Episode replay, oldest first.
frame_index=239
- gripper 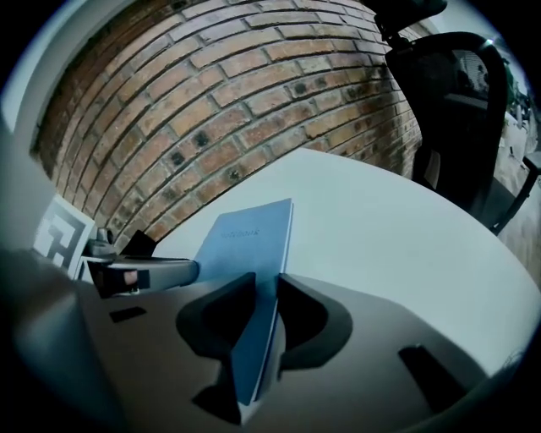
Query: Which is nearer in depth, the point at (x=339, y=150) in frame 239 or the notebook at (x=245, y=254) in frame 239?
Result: notebook at (x=245, y=254) in frame 239
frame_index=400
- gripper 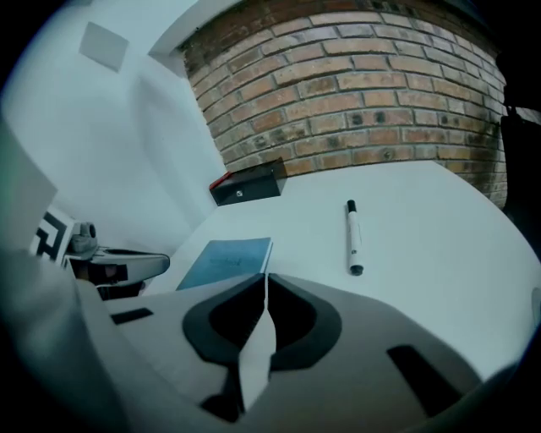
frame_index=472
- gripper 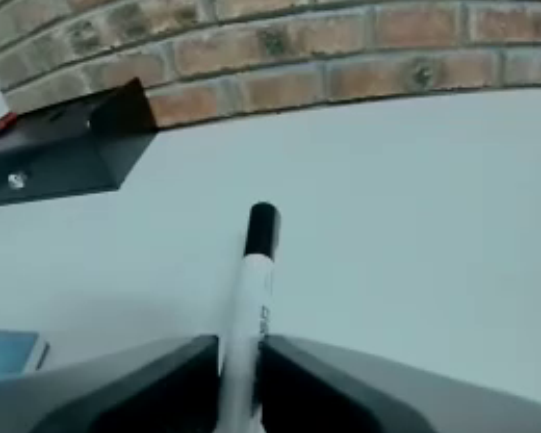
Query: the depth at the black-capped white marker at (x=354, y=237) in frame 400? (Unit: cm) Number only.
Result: 15.5
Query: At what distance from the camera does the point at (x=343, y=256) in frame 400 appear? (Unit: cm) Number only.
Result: 15.2
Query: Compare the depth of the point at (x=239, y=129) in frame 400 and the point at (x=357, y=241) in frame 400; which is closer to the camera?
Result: point at (x=357, y=241) in frame 400
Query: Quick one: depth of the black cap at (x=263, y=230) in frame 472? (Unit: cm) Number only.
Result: 14.9
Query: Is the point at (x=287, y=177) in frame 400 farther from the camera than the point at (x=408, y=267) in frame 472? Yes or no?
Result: yes
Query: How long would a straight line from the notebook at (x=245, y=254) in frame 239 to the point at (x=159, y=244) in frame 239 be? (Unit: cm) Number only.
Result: 38.7
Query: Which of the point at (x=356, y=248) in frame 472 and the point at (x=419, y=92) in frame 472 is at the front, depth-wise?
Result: point at (x=356, y=248) in frame 472
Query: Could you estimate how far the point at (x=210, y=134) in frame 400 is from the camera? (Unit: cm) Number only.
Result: 43.7
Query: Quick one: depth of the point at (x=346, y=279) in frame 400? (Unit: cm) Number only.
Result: 12.5
